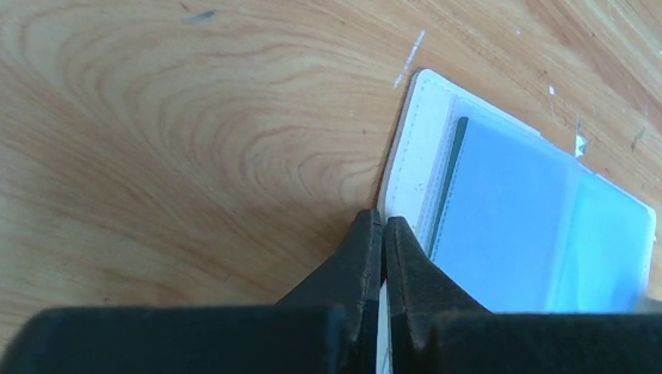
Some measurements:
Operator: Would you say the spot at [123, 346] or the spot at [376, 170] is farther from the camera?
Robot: spot at [376, 170]
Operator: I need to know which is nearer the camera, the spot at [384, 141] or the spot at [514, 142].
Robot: spot at [384, 141]
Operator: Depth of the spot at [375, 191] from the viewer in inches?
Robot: 6
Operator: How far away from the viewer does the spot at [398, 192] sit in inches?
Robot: 6
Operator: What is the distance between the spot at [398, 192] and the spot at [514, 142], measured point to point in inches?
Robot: 2
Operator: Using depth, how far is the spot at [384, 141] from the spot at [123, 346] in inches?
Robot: 5
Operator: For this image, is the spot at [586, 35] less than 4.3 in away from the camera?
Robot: no
